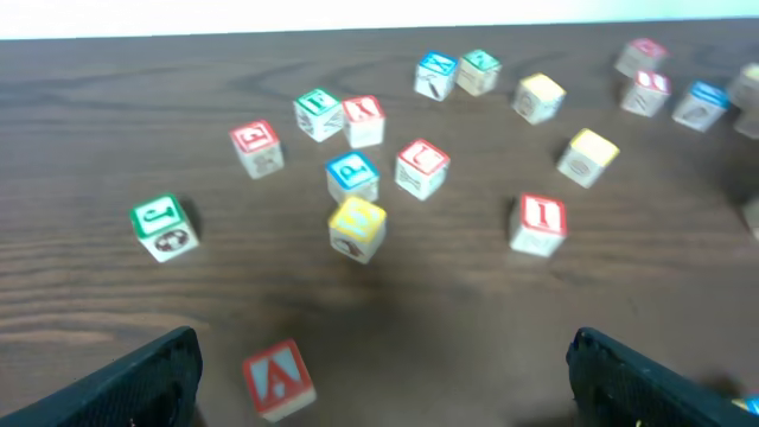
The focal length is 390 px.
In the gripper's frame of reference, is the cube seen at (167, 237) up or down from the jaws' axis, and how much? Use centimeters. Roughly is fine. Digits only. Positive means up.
-6
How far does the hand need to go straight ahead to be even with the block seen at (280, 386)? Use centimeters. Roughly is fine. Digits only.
7
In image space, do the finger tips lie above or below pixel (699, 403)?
above
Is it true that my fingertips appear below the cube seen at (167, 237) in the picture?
yes
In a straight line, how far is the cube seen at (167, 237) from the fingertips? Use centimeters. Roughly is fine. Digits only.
22
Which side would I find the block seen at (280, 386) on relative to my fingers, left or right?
left
